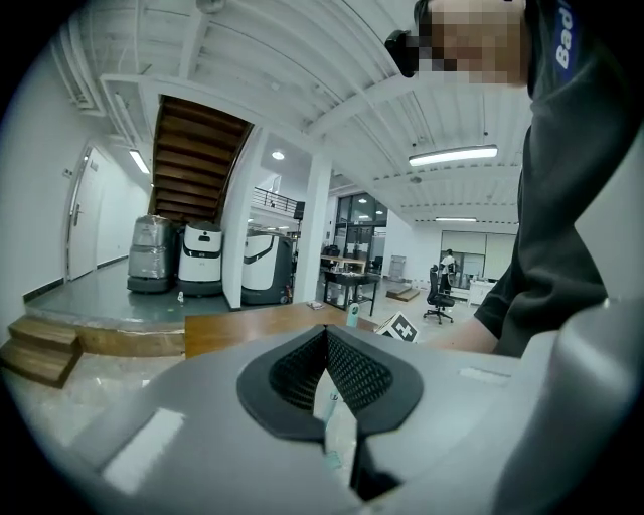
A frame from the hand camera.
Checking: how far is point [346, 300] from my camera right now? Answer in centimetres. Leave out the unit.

223

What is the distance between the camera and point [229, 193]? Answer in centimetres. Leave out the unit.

237

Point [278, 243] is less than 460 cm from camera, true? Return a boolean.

true

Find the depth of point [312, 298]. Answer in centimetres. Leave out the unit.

204

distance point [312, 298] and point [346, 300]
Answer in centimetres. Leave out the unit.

55

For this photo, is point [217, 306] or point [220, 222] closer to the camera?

point [217, 306]

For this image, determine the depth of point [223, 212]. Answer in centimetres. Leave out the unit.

259

